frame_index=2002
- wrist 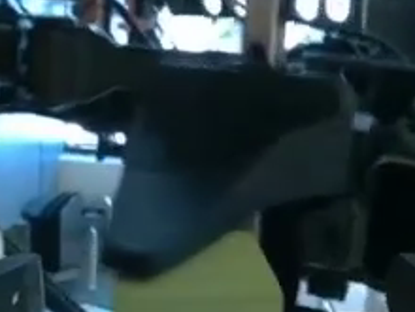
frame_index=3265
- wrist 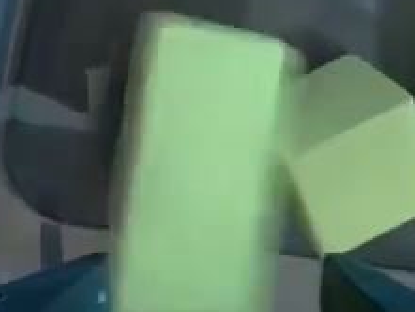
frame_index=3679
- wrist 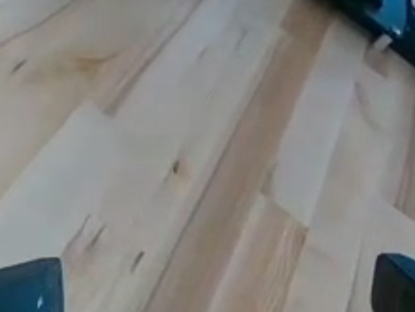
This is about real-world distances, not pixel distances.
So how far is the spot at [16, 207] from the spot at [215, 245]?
Around 12.6cm
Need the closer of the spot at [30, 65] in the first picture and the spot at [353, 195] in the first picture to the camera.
The spot at [353, 195] in the first picture
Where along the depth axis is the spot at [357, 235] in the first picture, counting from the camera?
Around 19.2cm
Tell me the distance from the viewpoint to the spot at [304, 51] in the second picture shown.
Around 15.3cm
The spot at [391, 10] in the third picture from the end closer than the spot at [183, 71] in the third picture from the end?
Nope
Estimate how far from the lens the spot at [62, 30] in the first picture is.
Around 54.4cm
